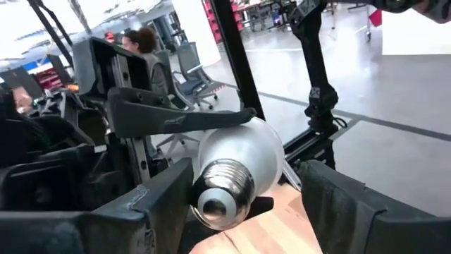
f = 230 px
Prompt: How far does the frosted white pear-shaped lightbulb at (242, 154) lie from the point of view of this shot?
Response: Approximately 0.11m.

